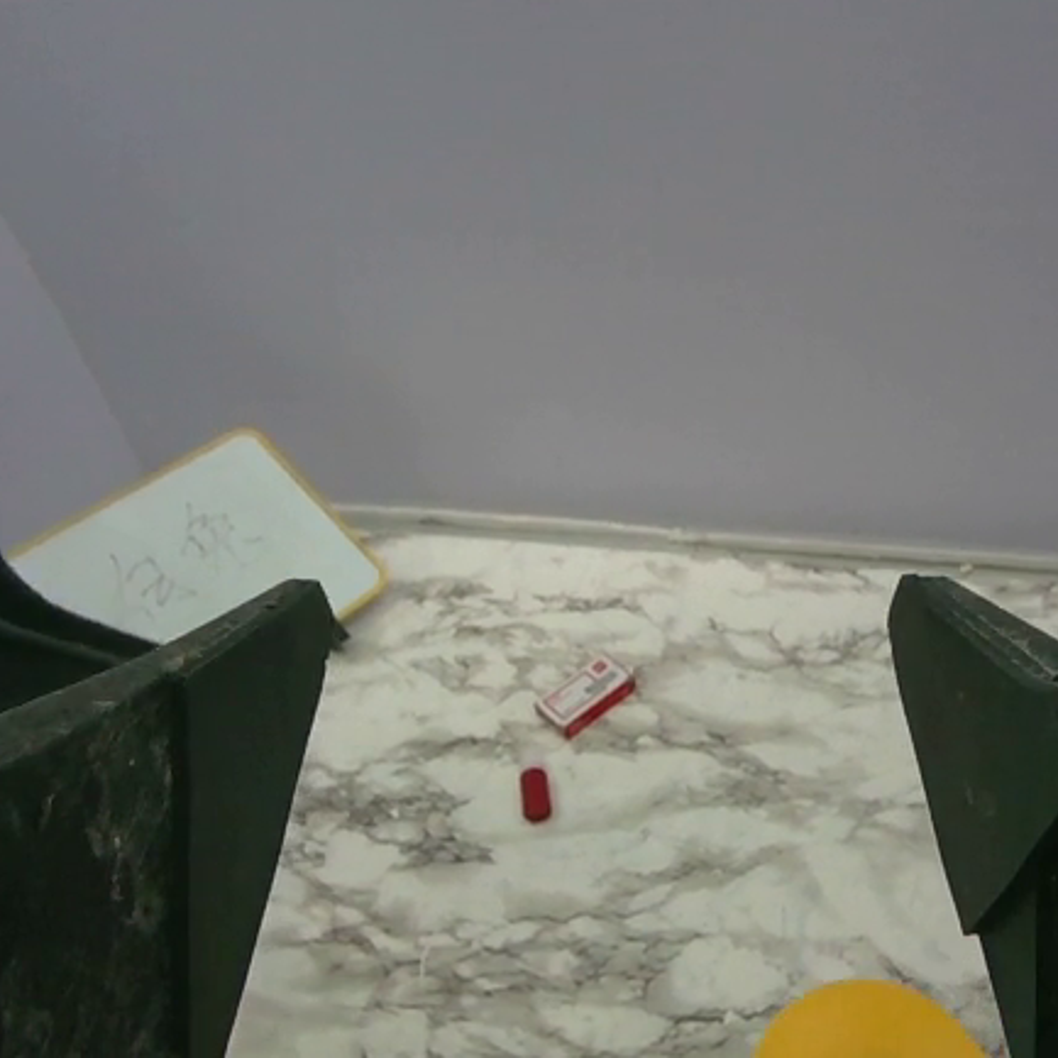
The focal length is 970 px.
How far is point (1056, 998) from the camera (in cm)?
9.3
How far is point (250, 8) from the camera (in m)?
0.720
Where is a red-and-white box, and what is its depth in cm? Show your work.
Location: (602, 685)
Edge pixels: (551, 722), (625, 668)
Size in pixels = √((625 - 551)² + (722 - 668)²) = 92 px
True size ≈ 6.9 cm
Distance = focal length × true size / size in pixels = 970 × 6.9 / 92 = 72.8 cm
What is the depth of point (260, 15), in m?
0.722
